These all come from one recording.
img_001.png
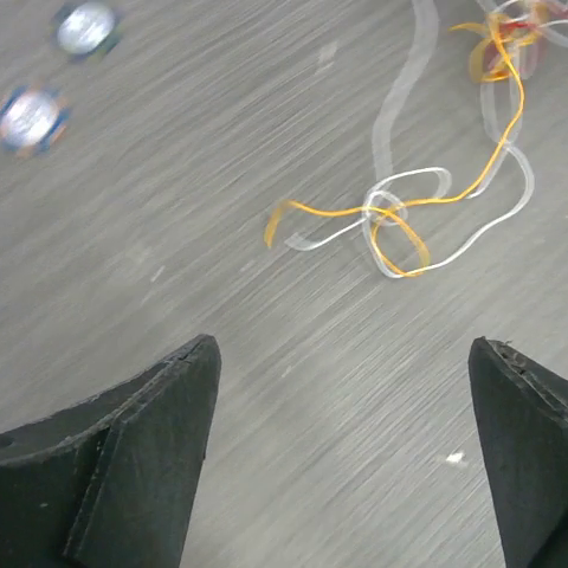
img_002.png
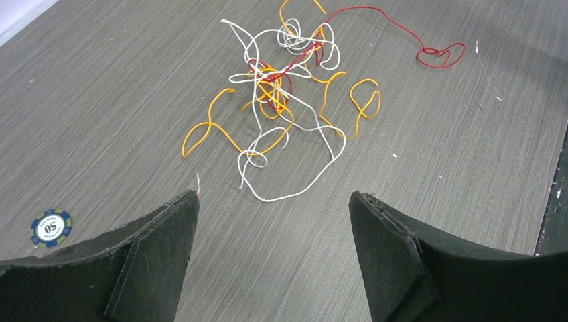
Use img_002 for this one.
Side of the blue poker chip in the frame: left.
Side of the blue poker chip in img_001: left.
